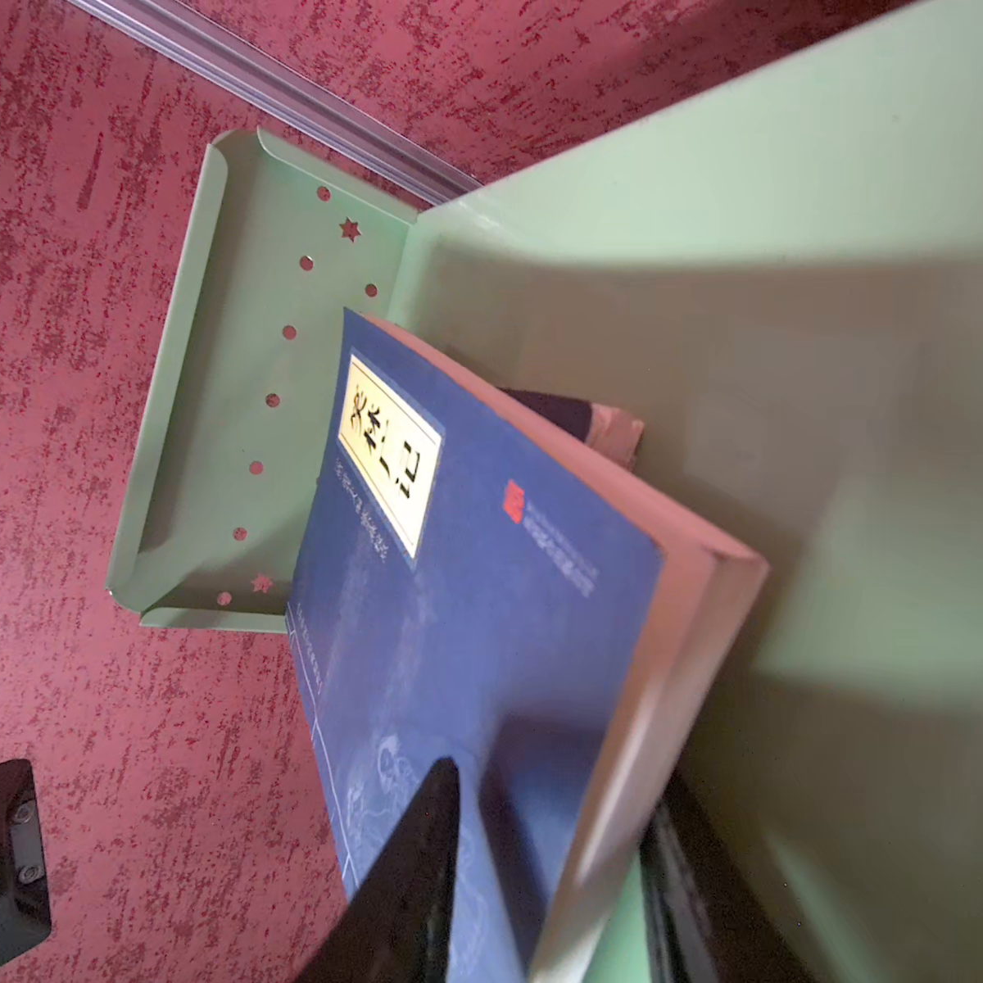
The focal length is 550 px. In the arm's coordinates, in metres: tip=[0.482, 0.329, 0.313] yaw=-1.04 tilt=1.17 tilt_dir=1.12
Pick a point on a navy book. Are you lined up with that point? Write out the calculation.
Navy book: pixel (521, 605)
Going straight down, the gripper lands at: (535, 793)
Gap right in the picture ≈ 0.008 m (measured in the arm's xy plane; from this camera angle, the point appears left of the landing spot)
Gap up in the picture ≈ 0.028 m
Picture right, in the arm's axes = (cos(yaw), sin(yaw)) = (cos(-1.04), sin(-1.04)) = (0.506, -0.862)
Picture up, in the arm's axes = (-sin(yaw), cos(yaw)) = (0.862, 0.506)
Move = gap right × picture right + gap up × picture up = 0.008 × (0.506, -0.862) + 0.028 × (0.862, 0.506) = (0.028, 0.007) m
New position = tip + move = (0.482, 0.329) + (0.028, 0.007) = (0.510, 0.336) m
Distance to move = √(0.028² + 0.007²) = 0.029 m
Lined up (within 0.02 m)? 0.029 ≥ 0.02, so no
